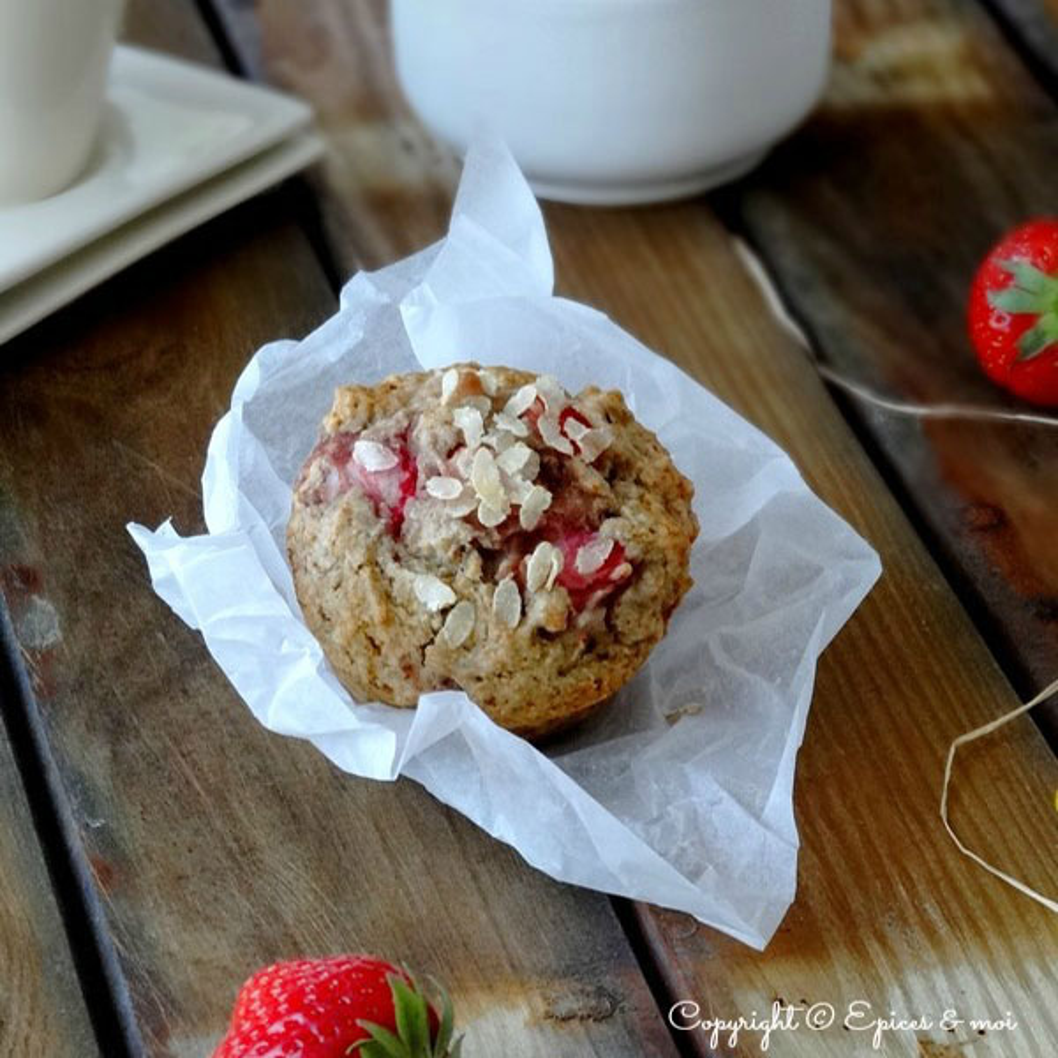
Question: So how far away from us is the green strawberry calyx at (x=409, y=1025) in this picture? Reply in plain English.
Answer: About 0.445 meters.

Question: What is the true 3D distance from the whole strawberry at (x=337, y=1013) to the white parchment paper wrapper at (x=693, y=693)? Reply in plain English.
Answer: It's about 0.111 meters.

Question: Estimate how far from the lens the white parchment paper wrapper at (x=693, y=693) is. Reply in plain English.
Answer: The depth is 0.534 meters.

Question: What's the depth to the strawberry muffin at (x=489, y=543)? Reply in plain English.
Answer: About 0.503 meters from the camera.

